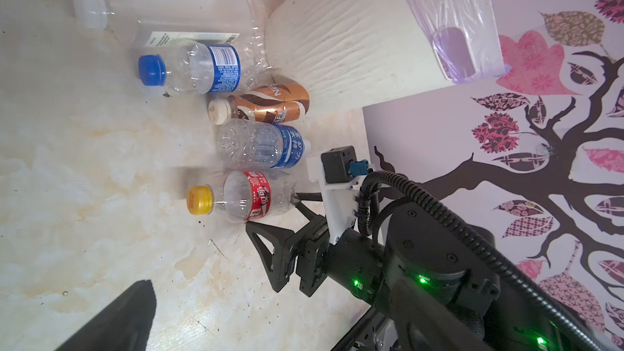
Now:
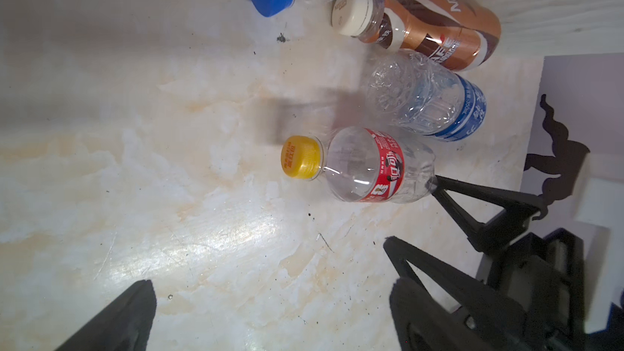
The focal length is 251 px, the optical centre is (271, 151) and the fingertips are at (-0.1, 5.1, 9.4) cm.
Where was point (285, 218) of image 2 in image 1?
[178, 224]
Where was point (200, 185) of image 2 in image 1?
[100, 191]
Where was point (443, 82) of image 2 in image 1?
[264, 132]
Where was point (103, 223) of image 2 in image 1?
[7, 217]
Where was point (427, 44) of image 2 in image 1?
[269, 115]
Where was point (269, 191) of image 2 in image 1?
[162, 200]
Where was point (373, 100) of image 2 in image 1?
[227, 154]
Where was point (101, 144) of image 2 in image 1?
[16, 153]
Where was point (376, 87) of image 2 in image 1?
[226, 146]
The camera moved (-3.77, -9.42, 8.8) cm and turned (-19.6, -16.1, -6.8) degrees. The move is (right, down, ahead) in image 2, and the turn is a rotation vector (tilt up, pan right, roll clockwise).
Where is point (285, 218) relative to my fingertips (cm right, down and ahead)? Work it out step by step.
In image 1: (178, 224)
Lens distortion: small
Without the rotation = (178, 224) rotated by (19.6, 16.1, 6.8) degrees = (252, 128)
Shift in y = 128 - 218 = -90 px
Pixels from centre = 128 - 151 = -23 px
Depth = (focal length * move down - pixels from centre * move ahead) / shift = (251 * (-9.42) - (-23) * 8.8) / (-90) = (-2364.42 - (-202.4)) / (-90) = -2162.02 / (-90) = 24.0 cm
Right of the camera ~ 1.3 cm
Down from the camera ~ 5.9 cm
From the fingertips = (right, down, depth) - fingertips = (1.3, 5.9, 24.0) - (-0.1, 5.1, 9.4) = (1.4, 0.8, 14.6) cm
Between the fingers? no
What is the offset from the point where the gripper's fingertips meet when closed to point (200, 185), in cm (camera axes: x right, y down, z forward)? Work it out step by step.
In image 1: (100, 191)
Lens distortion: small
Without the rotation = (100, 191) rotated by (19.6, 16.1, 6.8) degrees = (189, 90)
Shift in y = 90 - 185 = -95 px
Pixels from centre = 90 - 151 = -61 px
Depth = (focal length * move down - pixels from centre * move ahead) / shift = (251 * (-9.42) - (-61) * 8.8) / (-95) = (-2364.42 - (-536.8)) / (-95) = -1827.62 / (-95) = 19.2 cm
Right of the camera ~ -5.4 cm
Down from the camera ~ 2.4 cm
From the fingertips = (right, down, depth) - fingertips = (-5.4, 2.4, 19.2) - (-0.1, 5.1, 9.4) = (-5.3, -2.7, 9.8) cm
Between the fingers? no
